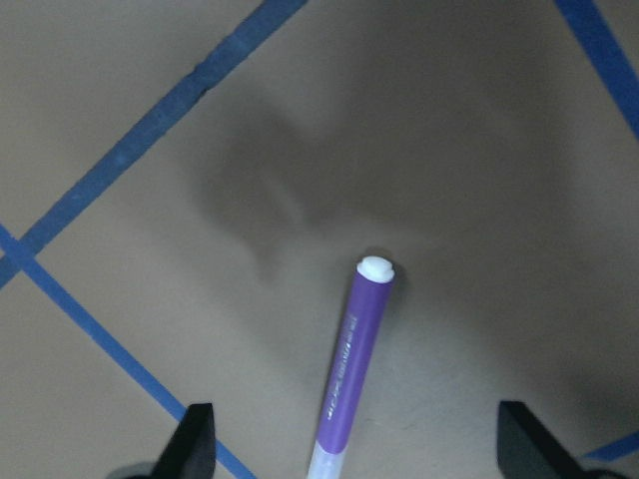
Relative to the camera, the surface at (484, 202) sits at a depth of 18.0 cm.
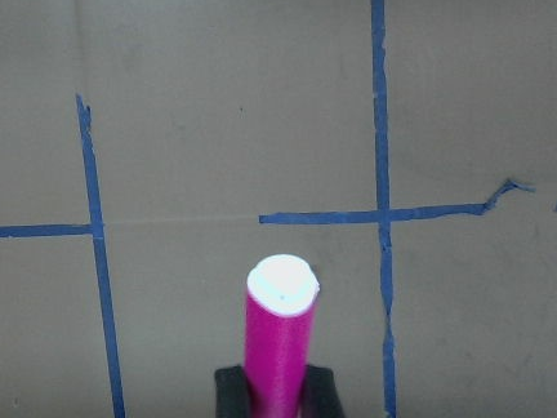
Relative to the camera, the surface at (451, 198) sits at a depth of 48.9 cm.
